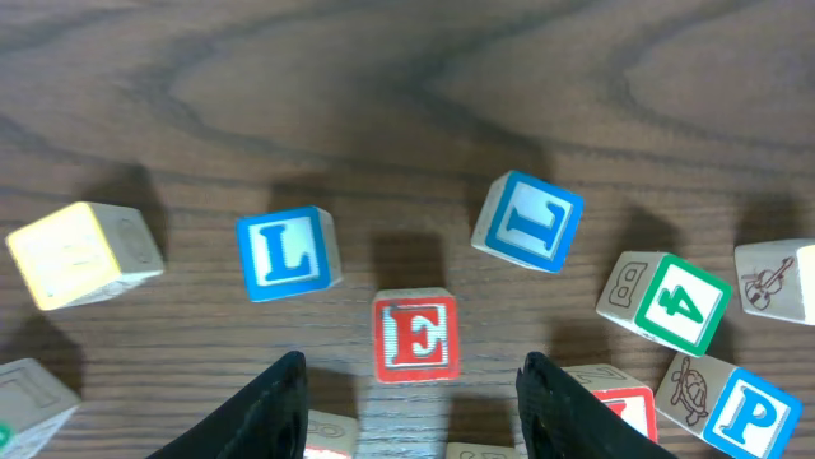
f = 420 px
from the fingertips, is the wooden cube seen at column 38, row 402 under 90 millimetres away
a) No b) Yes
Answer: a
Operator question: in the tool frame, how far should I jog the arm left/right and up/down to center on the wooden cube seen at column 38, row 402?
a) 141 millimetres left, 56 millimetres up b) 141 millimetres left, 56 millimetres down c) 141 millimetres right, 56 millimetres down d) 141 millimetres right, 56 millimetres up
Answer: b
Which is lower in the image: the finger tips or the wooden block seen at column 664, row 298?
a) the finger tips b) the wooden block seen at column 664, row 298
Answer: a
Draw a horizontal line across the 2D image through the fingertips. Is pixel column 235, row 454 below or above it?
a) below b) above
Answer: a
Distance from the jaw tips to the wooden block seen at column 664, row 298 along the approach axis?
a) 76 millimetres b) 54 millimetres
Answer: b
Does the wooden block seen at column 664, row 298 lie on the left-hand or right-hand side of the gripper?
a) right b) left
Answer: a
